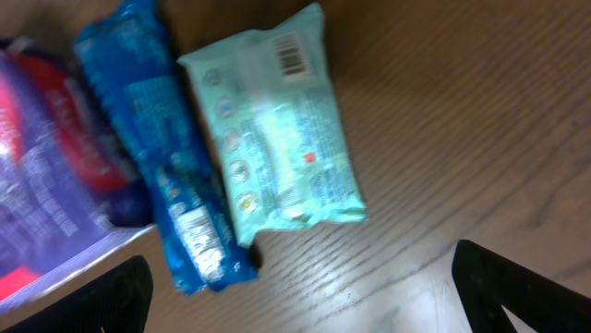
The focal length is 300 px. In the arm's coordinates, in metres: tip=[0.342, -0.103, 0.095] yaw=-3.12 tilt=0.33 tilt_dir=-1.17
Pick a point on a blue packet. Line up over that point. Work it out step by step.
Blue packet: pixel (122, 45)
Spot straight below the gripper: (310, 208)
Gap right in the image ≈ -0.110 m
Gap up in the image ≈ 0.092 m
Image right, in the arm's axes = (cos(yaw), sin(yaw)) = (cos(-3.12), sin(-3.12)) = (-1.000, -0.022)
Image up, in the arm's axes = (-sin(yaw), cos(yaw)) = (0.022, -1.000)
Move = gap right · image right + gap up · image up = -0.110 · (-1.000, -0.022) + 0.092 · (0.022, -1.000) = (0.112, -0.090) m
Target = tip + move = (0.342, -0.103) + (0.112, -0.090) = (0.454, -0.193) m
Distance to move = √(0.112² + (-0.090)²) = 0.144 m
Lined up to begin with (within 0.02 m)? 0.144 ≥ 0.02, so no
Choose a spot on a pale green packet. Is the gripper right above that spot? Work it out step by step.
Pale green packet: pixel (257, 73)
Spot straight below the gripper: (310, 208)
Gap right in the image ≈ -0.031 m
Gap up in the image ≈ 0.077 m
Image right, in the arm's axes = (cos(yaw), sin(yaw)) = (cos(-3.12), sin(-3.12)) = (-1.000, -0.022)
Image up, in the arm's axes = (-sin(yaw), cos(yaw)) = (0.022, -1.000)
Move = gap right · image right + gap up · image up = -0.031 · (-1.000, -0.022) + 0.077 · (0.022, -1.000) = (0.033, -0.076) m
Target = tip + move = (0.342, -0.103) + (0.033, -0.076) = (0.375, -0.179) m
Distance to move = √(0.033² + (-0.076)²) = 0.083 m
Lined up (within 0.02 m)? 0.083 ≥ 0.02, so no
